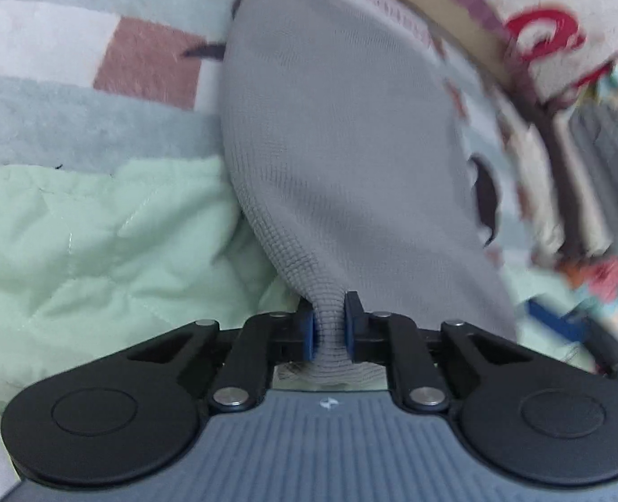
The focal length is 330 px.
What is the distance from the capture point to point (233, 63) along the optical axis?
0.192 metres

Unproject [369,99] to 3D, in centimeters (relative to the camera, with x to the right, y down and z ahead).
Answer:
(5.1, -13.0, 26.5)

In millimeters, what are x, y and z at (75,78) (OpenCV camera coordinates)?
(-141, -97, 143)

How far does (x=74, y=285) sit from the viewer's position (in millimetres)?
127

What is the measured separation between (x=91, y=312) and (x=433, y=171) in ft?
0.979

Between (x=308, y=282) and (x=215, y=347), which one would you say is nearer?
(x=215, y=347)

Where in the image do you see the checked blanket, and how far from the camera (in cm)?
(99,92), 15.3 cm

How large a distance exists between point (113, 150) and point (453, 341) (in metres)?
0.181

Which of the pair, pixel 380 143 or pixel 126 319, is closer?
pixel 126 319

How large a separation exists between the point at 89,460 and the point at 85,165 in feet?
0.505

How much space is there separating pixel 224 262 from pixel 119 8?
196 mm

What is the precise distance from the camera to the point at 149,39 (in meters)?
0.175

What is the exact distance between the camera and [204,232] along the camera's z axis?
0.551 ft

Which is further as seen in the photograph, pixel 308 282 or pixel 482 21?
pixel 482 21

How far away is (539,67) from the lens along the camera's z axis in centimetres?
55.8

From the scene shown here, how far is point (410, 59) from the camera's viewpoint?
12.12 inches

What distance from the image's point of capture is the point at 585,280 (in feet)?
2.028

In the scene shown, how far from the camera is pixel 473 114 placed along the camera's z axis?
478mm
